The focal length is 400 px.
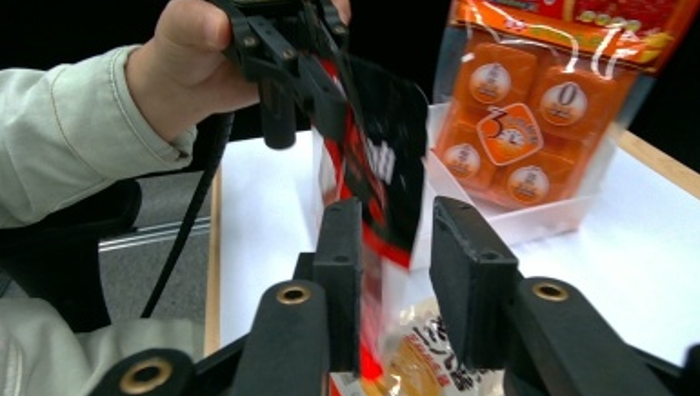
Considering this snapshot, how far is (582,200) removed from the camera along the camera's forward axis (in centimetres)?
35.0

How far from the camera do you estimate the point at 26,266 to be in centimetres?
41.2

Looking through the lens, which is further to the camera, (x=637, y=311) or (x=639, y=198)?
(x=639, y=198)

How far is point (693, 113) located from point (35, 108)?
69.35 inches

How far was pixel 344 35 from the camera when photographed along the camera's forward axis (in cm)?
20.6

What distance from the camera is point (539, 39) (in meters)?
0.343

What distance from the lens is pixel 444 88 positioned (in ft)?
1.290

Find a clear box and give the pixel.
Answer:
(526, 222)

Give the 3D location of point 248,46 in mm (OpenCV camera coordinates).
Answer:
(-50, -74, 195)

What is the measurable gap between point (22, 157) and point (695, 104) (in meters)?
1.765

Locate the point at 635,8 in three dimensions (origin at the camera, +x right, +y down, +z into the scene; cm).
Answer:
(23.0, -15.3, 30.9)

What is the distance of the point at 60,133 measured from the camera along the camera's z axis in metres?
0.308

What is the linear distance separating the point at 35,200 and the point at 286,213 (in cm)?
21.6

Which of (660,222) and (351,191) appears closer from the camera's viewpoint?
(351,191)

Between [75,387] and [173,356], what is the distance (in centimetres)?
36.3

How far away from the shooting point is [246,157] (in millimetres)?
518

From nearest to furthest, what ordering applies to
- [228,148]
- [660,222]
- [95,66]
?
1. [95,66]
2. [660,222]
3. [228,148]

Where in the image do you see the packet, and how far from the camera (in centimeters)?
[384,166], 14.1 centimeters

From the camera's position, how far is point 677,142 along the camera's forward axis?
1.388 meters
